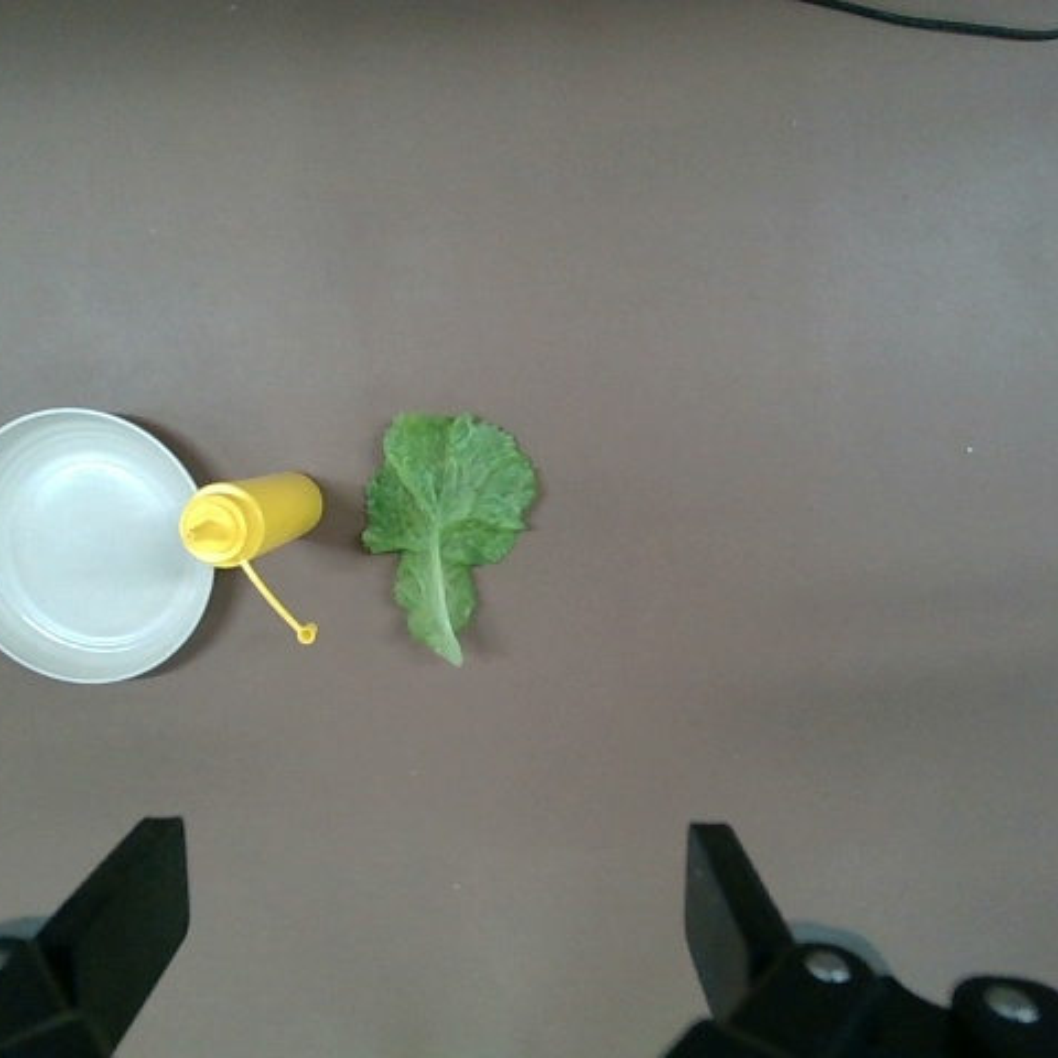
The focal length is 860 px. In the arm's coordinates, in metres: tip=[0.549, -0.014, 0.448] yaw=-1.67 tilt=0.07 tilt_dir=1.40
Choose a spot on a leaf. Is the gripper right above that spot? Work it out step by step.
Leaf: at (455, 483)
Where the gripper would land: (524, 546)
Error right in the image ≈ -0.047 m
Error up in the image ≈ 0.047 m
Image right, in the arm's axes = (cos(yaw), sin(yaw)) = (cos(-1.67), sin(-1.67)) = (-0.099, -0.995)
Image up, in the arm's axes = (-sin(yaw), cos(yaw)) = (0.995, -0.099)
Move = error right · image right + error up · image up = -0.047 · (-0.099, -0.995) + 0.047 · (0.995, -0.099) = (0.051, 0.042) m
Target = tip + move = (0.549, -0.014) + (0.051, 0.042) = (0.600, 0.028) m
Distance to move = √(0.051² + 0.042²) = 0.066 m
Lined up (within 0.02 m)? 0.066 ≥ 0.02, so no
